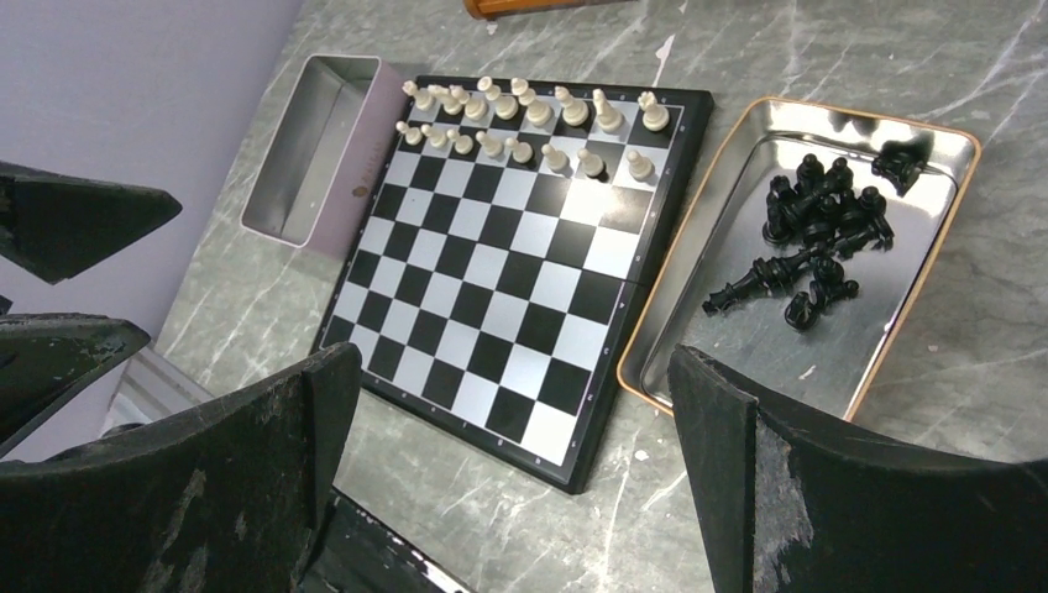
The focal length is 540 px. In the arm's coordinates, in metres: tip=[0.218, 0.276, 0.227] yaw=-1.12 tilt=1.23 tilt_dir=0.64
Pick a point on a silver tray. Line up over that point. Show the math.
Silver tray: at (819, 363)
Where the gripper would land: (689, 419)
Error right in the picture: about 0.076 m
Error up in the picture: about 0.028 m
Picture right, in the arm's axes = (cos(yaw), sin(yaw)) = (cos(-1.12), sin(-1.12)) = (0.436, -0.900)
Picture up, in the arm's axes = (-sin(yaw), cos(yaw)) = (0.900, 0.436)
Move = error right * picture right + error up * picture up = 0.076 * (0.436, -0.900) + 0.028 * (0.900, 0.436) = (0.058, -0.056) m
New position = tip + move = (0.218, 0.276) + (0.058, -0.056) = (0.276, 0.220) m
Distance to move = sqrt(0.058^2 + (-0.056)^2) = 0.081 m
Lined up before moving (within 0.02 m)? 0.081 >= 0.02, so no
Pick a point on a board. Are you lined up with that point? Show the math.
Board: at (499, 271)
Where the gripper would land: (689, 419)
Error right in the picture: about -0.128 m
Error up in the picture: about 0.113 m
Picture right, in the arm's axes = (cos(yaw), sin(yaw)) = (cos(-1.12), sin(-1.12)) = (0.436, -0.900)
Picture up, in the arm's axes = (-sin(yaw), cos(yaw)) = (0.900, 0.436)
Move = error right * picture right + error up * picture up = -0.128 * (0.436, -0.900) + 0.113 * (0.900, 0.436) = (0.046, 0.164) m
New position = tip + move = (0.218, 0.276) + (0.046, 0.164) = (0.264, 0.440) m
Distance to move = sqrt(0.046^2 + 0.164^2) = 0.170 m
Lined up (within 0.02 m)? 0.170 >= 0.02, so no
